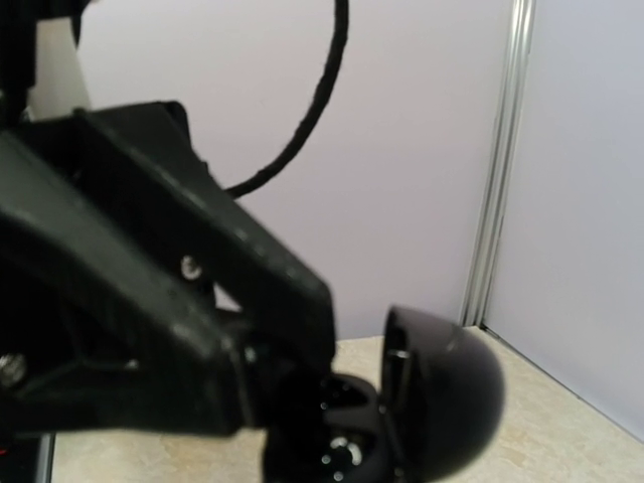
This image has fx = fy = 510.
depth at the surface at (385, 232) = 0.861 m.
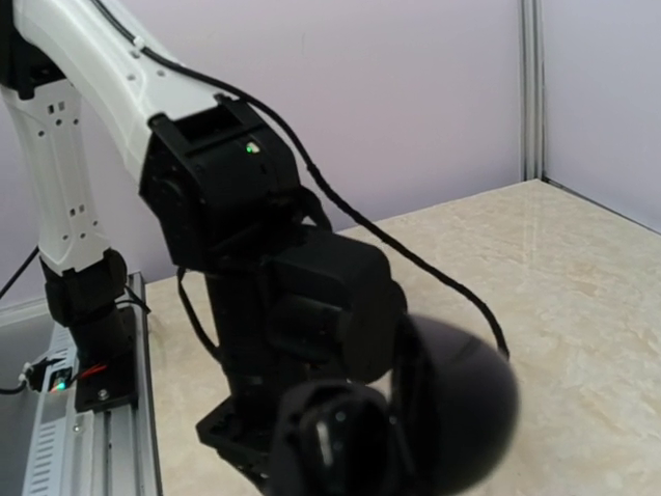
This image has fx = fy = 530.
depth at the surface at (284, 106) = 0.784 m.
